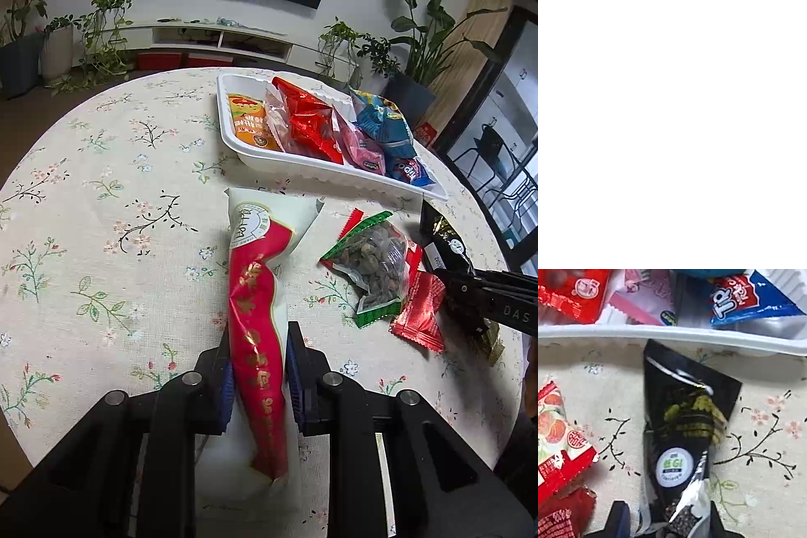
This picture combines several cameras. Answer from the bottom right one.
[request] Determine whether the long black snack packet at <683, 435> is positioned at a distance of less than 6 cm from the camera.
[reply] No
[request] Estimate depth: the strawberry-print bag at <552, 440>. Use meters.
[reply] Around 0.130 m
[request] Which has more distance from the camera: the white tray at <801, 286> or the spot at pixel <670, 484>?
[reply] The white tray at <801, 286>
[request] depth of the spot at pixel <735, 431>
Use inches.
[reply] Around 5.8 in
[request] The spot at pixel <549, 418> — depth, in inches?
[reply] Around 5.4 in
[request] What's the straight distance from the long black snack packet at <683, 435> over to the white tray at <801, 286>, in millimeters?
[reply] Around 145 mm
